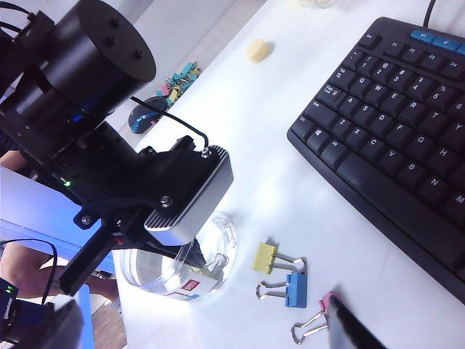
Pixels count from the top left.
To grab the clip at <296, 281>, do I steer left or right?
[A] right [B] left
A

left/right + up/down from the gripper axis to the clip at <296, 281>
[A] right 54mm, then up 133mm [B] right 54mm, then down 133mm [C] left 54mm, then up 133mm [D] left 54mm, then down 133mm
B

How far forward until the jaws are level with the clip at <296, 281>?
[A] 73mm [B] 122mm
B

